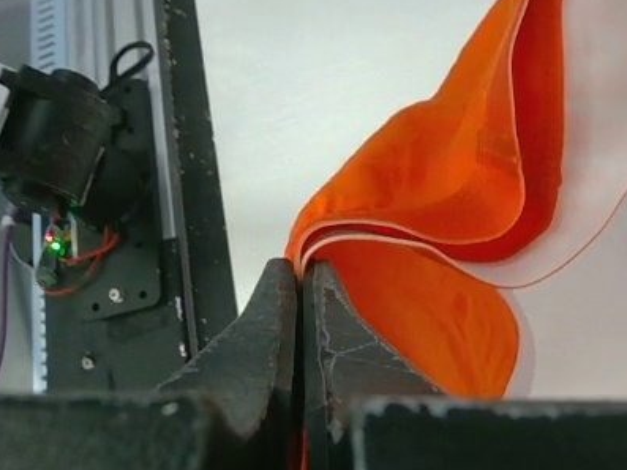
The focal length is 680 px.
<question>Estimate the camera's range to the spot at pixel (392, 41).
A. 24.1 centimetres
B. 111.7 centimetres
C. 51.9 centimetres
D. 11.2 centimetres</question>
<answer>C</answer>
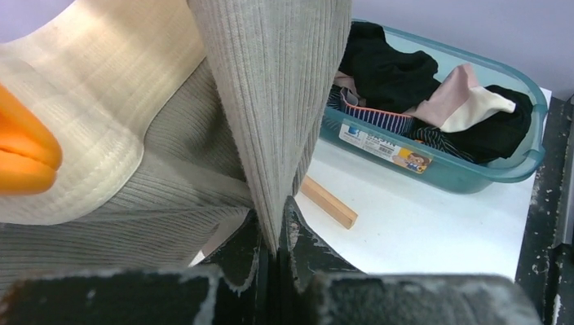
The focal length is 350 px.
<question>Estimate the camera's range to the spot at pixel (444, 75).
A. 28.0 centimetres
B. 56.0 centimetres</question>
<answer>B</answer>
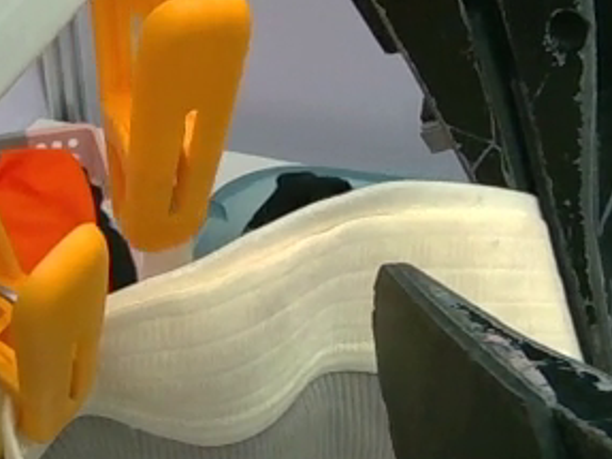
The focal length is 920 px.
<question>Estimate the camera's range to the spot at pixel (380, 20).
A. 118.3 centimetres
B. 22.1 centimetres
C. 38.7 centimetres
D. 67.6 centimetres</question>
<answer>B</answer>
